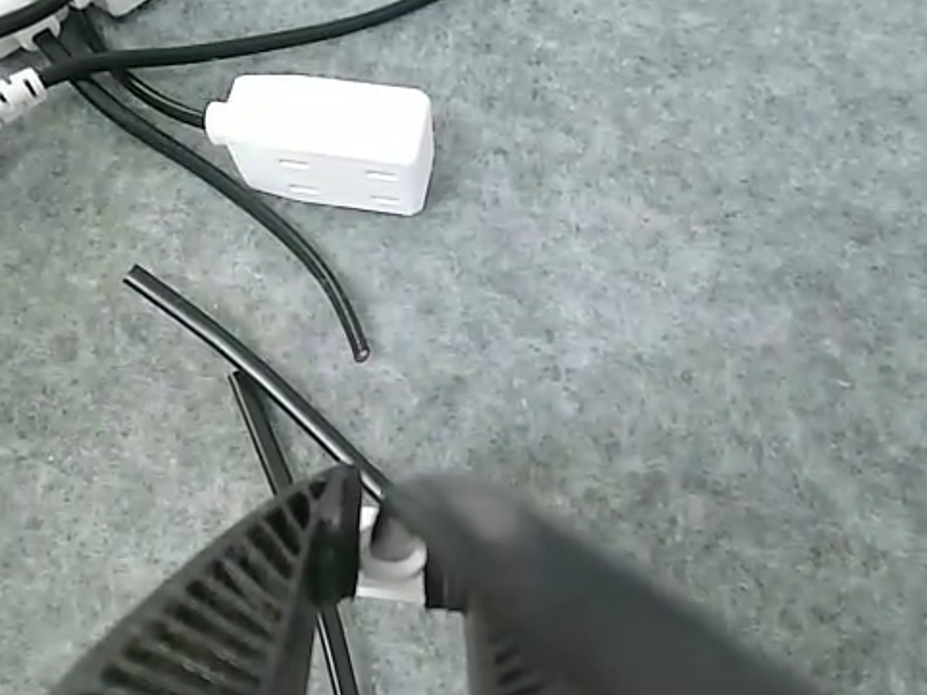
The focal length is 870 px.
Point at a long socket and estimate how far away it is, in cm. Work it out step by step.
Location: (327, 147)
Endpoints: (207, 126), (434, 155)
Apparent size = √((434 - 207)² + (155 - 126)²) = 229 px
Physical size ≈ 5.8 cm
Depth = focal length × physical size / apparent size = 870 × 5.8 / 229 = 22.0 cm
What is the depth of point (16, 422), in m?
0.221
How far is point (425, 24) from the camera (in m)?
0.260
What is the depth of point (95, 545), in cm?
20.6
